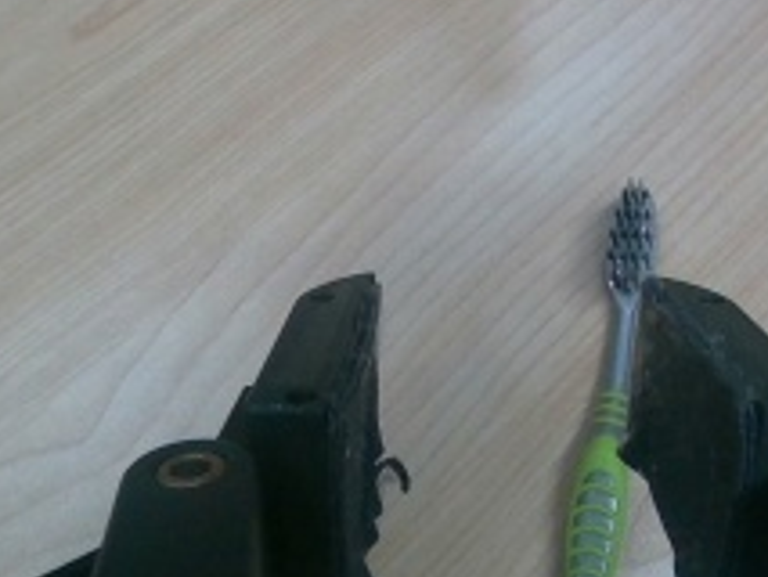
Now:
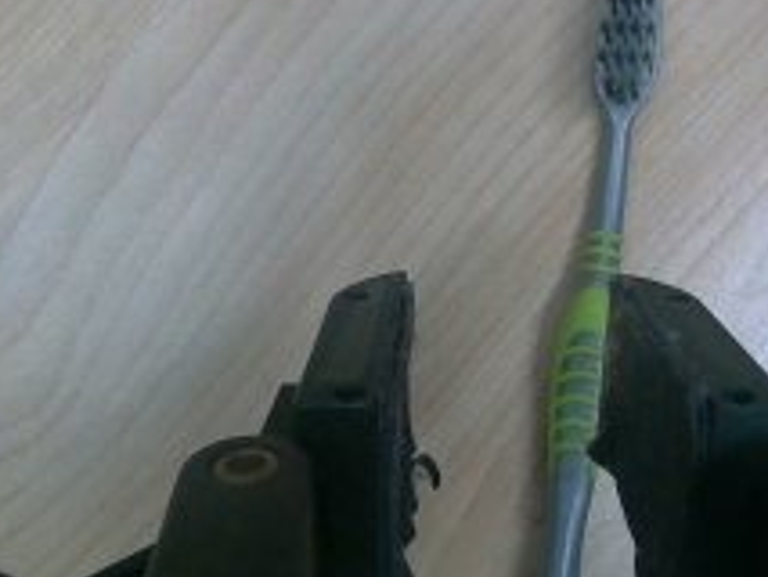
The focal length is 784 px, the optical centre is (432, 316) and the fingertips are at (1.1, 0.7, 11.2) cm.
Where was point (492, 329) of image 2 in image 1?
[517, 472]
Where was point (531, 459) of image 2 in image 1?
out of view
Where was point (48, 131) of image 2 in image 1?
[170, 294]
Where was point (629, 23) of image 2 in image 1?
[631, 232]
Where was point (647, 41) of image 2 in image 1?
[645, 246]
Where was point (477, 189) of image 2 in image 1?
[510, 356]
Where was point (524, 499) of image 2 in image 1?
out of view
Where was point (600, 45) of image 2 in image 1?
[609, 248]
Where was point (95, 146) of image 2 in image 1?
[205, 307]
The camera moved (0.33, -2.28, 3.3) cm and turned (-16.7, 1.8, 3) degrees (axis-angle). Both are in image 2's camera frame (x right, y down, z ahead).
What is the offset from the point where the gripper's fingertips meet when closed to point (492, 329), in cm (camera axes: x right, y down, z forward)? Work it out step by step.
Match in image 1: (517, 472)
Lens distortion: small
Without the rotation = (517, 472) rotated by (16.7, -1.8, -3) degrees = (493, 237)
Disparity in y = 237 − 329 = -92 px
Pixels from centre = 237 − 316 = -79 px
Depth = (focal length × move down − pixels from centre × move ahead) / disparity = (784 × (-2.28) − (-79) × 3.3) / (-92) = (-1787.52 − (-260.7)) / (-92) = -1526.82 / (-92) = 16.6 cm
Right of the camera = (x − centre x) × depth / focal length = (492 − 432) × 16.6 / 784 = 1.3 cm
Down from the camera = (y − centre y) × depth / focal length = (329 − 316) × 16.6 / 784 = 0.3 cm
From the fingertips = (right, down, depth) − fingertips = (1.3, 0.3, 16.6) − (1.1, 0.7, 11.2) = (0.2, -0.4, 5.4) cm
Would the fingertips close on that exact spot? no
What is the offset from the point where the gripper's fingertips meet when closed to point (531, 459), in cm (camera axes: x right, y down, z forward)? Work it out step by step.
Match in image 1: out of view, so can't triangulate
Depth ≈ 16.6 cm
Right of the camera = (x − centre x) × depth / focal length = (531 − 432) × 16.6 / 784 = 2.1 cm
Down from the camera = (y − centre y) × depth / focal length = (459 − 316) × 16.6 / 784 = 3.0 cm
From the fingertips = (right, down, depth) − fingertips = (2.1, 3.0, 16.6) − (1.1, 0.7, 11.2) = (1.0, 2.3, 5.4) cm
Would the fingertips close on that exact spot? no
